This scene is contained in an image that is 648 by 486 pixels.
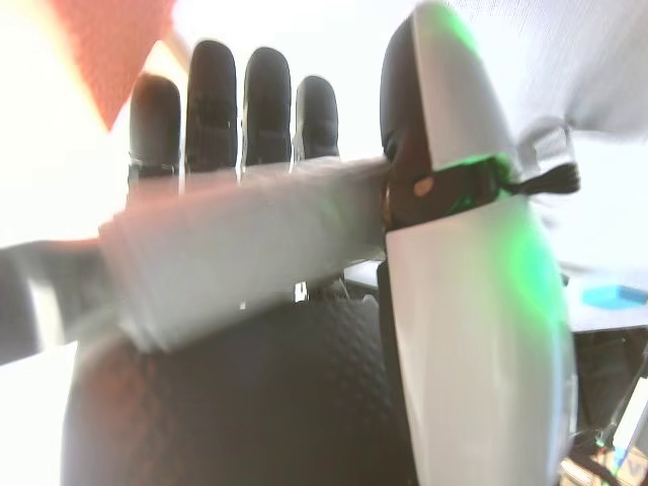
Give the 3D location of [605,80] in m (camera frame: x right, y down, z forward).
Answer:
(0.118, -0.076, 0.127)

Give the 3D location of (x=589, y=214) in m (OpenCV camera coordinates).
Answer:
(0.191, -0.034, 0.224)

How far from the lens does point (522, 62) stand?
0.13 meters

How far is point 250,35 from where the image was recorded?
0.555 ft

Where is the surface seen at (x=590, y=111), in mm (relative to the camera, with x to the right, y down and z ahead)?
(125, -70, 144)

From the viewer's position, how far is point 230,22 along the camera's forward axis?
0.17 m

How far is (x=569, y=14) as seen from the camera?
0.11 meters

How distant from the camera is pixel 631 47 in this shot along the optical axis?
111mm

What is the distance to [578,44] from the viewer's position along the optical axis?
11.7 centimetres

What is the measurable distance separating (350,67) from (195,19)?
0.09 metres

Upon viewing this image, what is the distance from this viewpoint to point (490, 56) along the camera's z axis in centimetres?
13.5

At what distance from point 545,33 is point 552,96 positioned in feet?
0.12

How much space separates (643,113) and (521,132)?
0.168 feet

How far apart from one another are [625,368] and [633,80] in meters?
1.35

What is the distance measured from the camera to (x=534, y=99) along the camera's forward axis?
0.488 ft

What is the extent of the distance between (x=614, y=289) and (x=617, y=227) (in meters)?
0.15

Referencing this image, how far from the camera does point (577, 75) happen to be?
5.09 inches
